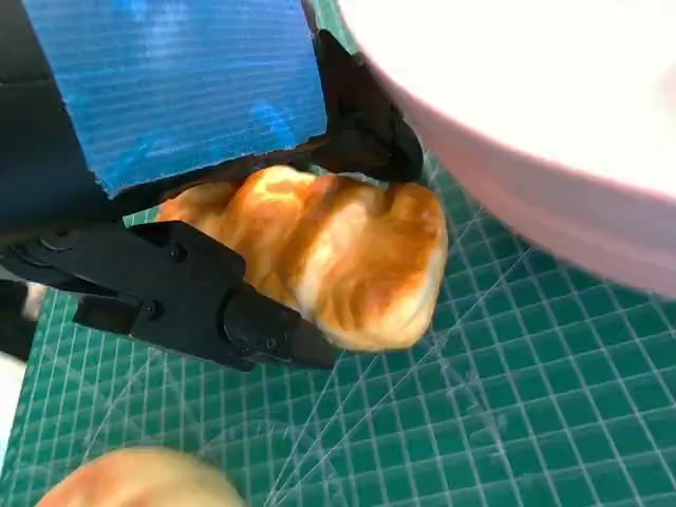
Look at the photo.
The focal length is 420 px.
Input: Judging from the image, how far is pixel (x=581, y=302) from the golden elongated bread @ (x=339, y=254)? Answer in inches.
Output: That's roughly 3.2 inches.
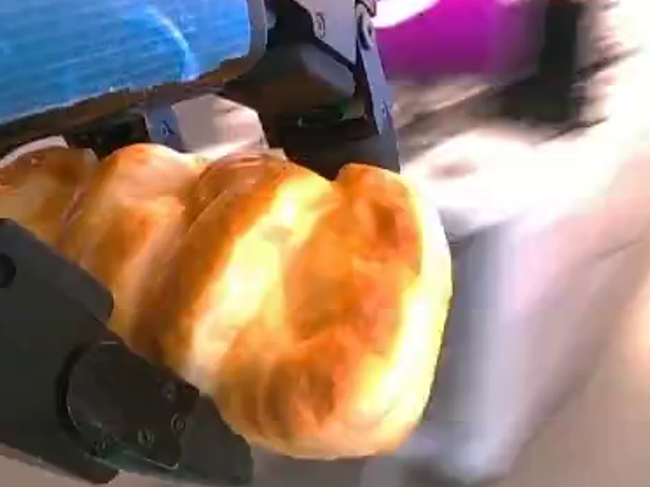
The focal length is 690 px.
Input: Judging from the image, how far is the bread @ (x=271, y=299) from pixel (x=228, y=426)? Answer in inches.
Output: That's roughly 1.0 inches.
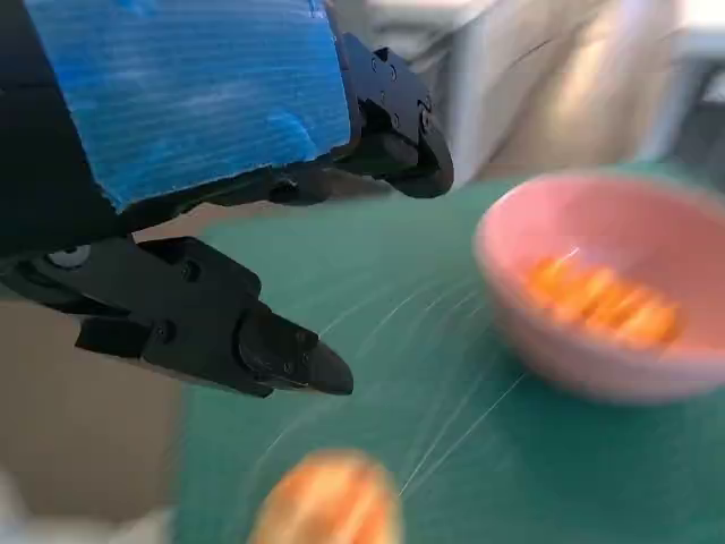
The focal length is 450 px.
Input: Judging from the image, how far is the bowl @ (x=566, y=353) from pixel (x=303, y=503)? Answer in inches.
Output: That's roughly 6.8 inches.
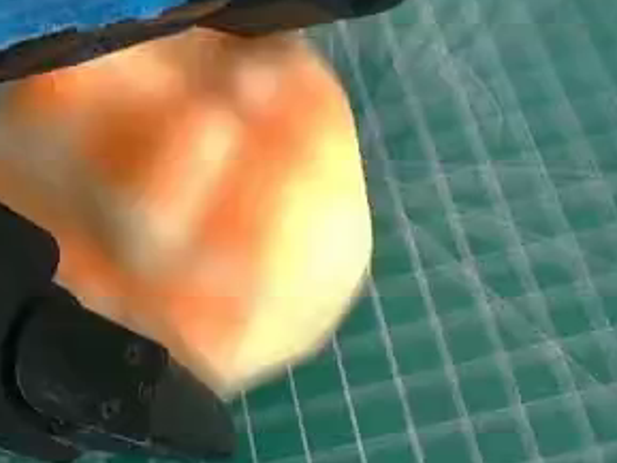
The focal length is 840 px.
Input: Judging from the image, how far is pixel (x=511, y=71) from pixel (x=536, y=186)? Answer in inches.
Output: That's roughly 1.1 inches.
